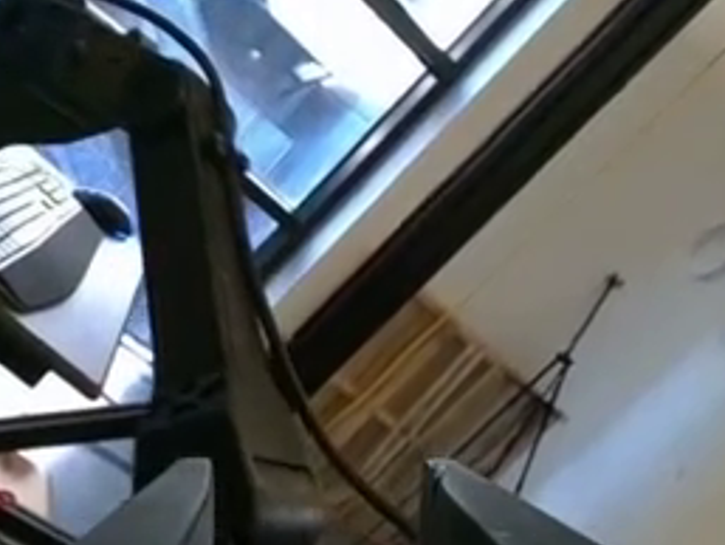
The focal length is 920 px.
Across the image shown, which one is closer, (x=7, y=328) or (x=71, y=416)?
(x=71, y=416)

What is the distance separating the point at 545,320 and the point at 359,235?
82.1 centimetres

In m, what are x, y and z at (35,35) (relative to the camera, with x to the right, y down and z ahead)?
(-0.171, -0.124, 0.467)

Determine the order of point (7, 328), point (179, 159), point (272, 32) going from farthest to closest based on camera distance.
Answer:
point (272, 32)
point (7, 328)
point (179, 159)

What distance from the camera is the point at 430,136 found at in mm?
3616

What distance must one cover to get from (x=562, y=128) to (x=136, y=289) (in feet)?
2.571

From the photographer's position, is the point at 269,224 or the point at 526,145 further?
the point at 269,224

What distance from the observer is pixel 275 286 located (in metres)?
3.754

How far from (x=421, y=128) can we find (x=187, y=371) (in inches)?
132.72

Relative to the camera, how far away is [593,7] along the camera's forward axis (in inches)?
139.95

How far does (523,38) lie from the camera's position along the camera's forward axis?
357.0 cm

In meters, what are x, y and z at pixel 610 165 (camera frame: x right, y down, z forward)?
(0.890, -0.386, 3.557)

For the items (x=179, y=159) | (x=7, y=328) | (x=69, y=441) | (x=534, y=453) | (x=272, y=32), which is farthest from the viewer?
(x=534, y=453)

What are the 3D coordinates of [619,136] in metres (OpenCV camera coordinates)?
(0.906, -0.482, 3.512)

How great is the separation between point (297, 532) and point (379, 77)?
347.3cm

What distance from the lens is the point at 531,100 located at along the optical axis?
26.35 inches

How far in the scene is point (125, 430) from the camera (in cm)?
66.0

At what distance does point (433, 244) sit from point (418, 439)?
11.262 feet

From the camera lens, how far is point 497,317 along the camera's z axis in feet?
12.369

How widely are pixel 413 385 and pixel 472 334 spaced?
34.2 cm

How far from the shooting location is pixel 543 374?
3.878 meters

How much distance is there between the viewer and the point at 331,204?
3.818 metres

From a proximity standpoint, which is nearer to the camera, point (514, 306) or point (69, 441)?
point (69, 441)
